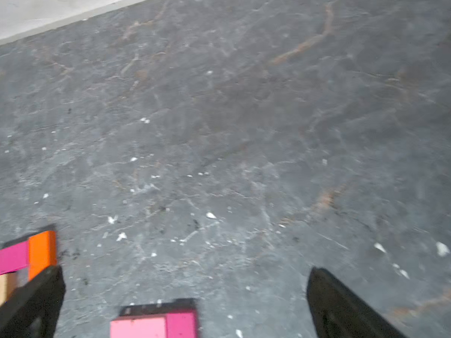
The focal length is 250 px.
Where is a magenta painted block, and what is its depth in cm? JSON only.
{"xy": [181, 321], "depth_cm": 24.6}
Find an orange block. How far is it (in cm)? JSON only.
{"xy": [43, 243], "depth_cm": 31.3}
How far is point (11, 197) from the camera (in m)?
0.368
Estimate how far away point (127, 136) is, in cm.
35.1
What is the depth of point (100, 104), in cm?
38.2
